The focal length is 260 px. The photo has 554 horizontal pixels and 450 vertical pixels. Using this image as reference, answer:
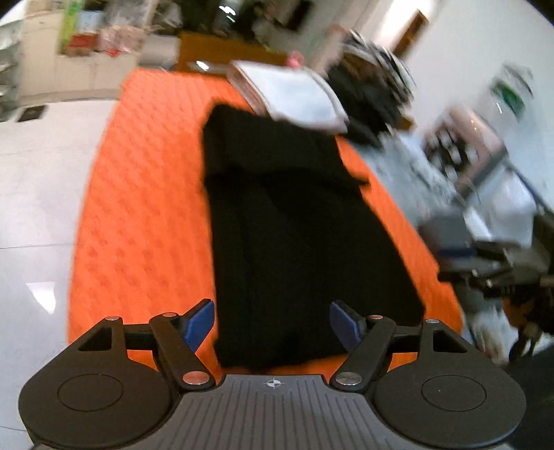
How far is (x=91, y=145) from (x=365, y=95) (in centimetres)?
158.4

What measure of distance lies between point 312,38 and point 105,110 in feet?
9.49

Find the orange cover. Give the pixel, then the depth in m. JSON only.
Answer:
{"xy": [139, 194], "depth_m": 0.281}

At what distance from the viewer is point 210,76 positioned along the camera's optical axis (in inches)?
27.20

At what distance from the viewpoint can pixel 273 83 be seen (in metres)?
0.56

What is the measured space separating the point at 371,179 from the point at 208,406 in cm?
62.0

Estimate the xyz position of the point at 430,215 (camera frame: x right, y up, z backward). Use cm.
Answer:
(44.7, 7.2, -64.4)

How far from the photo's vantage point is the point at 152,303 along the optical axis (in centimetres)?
21.1

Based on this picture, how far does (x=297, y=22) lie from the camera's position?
2966mm

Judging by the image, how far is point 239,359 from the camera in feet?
0.64

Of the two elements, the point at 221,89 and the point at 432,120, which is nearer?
the point at 221,89

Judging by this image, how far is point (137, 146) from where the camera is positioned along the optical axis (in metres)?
0.33

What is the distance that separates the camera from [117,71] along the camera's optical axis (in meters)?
1.53

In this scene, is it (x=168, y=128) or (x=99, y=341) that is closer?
(x=99, y=341)

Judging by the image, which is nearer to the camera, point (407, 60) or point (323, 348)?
point (323, 348)

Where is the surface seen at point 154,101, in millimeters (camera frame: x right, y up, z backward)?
(-238, 277, -428)

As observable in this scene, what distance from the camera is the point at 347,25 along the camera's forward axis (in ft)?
7.45

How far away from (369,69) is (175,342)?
743mm

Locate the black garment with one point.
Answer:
[291,222]
